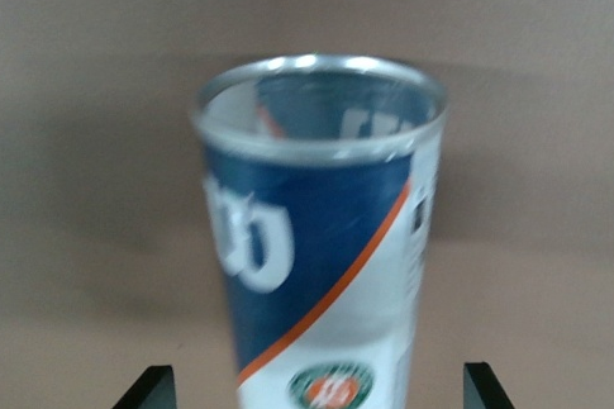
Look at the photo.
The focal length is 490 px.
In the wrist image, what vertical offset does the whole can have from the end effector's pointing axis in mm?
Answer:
Up by 20 millimeters
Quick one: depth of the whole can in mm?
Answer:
151 millimeters
